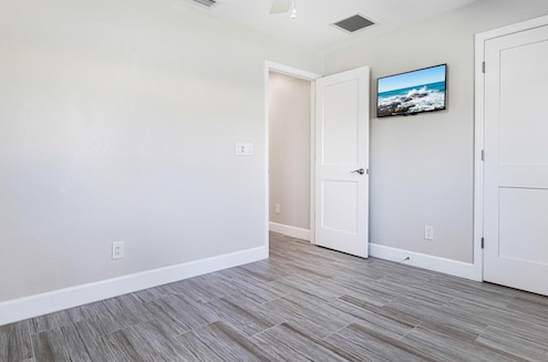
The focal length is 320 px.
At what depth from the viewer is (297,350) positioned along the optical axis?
1.81 m

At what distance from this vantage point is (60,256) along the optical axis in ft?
7.97

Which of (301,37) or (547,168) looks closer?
(547,168)

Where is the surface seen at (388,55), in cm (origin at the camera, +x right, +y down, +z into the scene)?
(125, -137, 335)

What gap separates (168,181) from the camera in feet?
9.51

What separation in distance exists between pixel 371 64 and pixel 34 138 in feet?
10.4

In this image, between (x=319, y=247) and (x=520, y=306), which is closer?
(x=520, y=306)

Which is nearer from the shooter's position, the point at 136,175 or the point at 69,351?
the point at 69,351

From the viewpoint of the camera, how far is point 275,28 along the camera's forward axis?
335 cm

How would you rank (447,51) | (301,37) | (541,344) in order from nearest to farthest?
1. (541,344)
2. (447,51)
3. (301,37)

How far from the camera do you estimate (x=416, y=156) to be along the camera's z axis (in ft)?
10.3

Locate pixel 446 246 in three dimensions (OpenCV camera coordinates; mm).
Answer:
(1669, 628, 2939)

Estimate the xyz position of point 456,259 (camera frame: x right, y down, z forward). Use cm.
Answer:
(173, 74, 288)

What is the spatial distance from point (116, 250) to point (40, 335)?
72 centimetres

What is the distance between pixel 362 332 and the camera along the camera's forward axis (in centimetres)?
196

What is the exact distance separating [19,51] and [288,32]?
2.34 metres

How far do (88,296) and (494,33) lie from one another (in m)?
3.90

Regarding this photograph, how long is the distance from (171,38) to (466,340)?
10.5ft

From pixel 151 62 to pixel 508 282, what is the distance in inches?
140

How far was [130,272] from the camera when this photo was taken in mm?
2727

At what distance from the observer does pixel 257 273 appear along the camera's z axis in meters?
3.10

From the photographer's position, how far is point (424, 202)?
310 cm

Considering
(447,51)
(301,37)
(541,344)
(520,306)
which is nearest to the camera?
(541,344)
